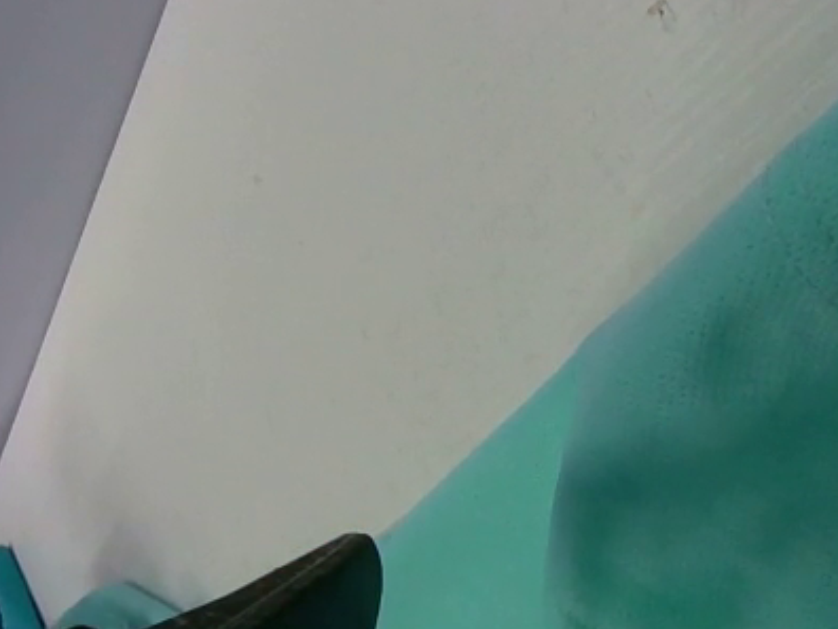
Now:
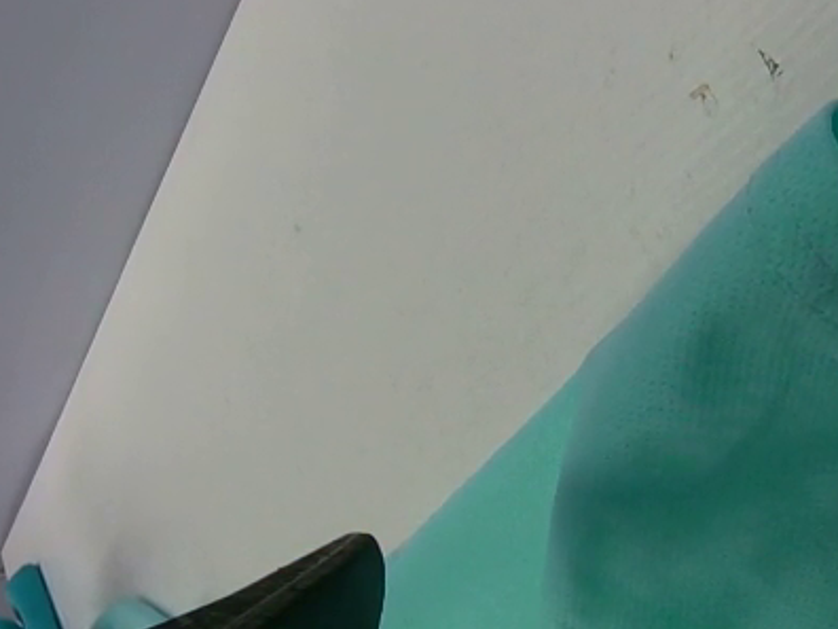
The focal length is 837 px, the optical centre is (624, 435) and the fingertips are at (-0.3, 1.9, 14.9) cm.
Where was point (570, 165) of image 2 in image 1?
[530, 92]
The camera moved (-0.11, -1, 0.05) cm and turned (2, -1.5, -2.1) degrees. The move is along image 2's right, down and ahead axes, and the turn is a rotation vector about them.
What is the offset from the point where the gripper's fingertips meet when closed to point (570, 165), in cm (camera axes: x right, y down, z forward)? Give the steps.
Match in image 1: (530, 92)
Lens distortion: small
Without the rotation = (530, 92) rotated by (-2, 1.5, 2.1) degrees = (565, 124)
Shift in y = 124 - 165 = -41 px
Pixels from centre = 124 - 435 = -311 px
Depth = (focal length · move down - pixels from centre · move ahead) / shift = (837 · (-1) - (-311) · 0.05) / (-41) = (-837 - (-15.55)) / (-41) = -821.45 / (-41) = 20.0 cm
Right of the camera = (x - centre x) · depth / focal length = (570 - 624) · 20.0 / 837 = -1.3 cm
Down from the camera = (y - centre y) · depth / focal length = (165 - 435) · 20.0 / 837 = -6.5 cm
Offset = (right, down, depth) - fingertips = (-1.3, -6.5, 20.0) - (-0.3, 1.9, 14.9) = (-1.0, -8.4, 5.1) cm
Between the fingers? no
